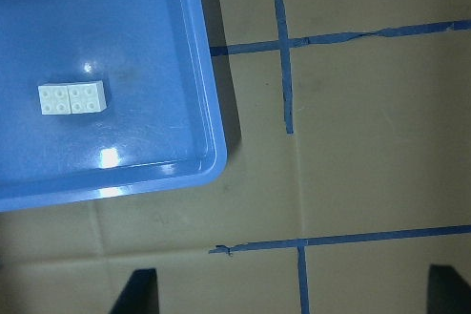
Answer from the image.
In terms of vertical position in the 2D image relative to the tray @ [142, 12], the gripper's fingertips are further down.
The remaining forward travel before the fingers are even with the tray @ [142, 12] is 32.9 cm.
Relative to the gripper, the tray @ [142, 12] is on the left.
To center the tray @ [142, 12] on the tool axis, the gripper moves 13.7 cm left and 14.0 cm up.
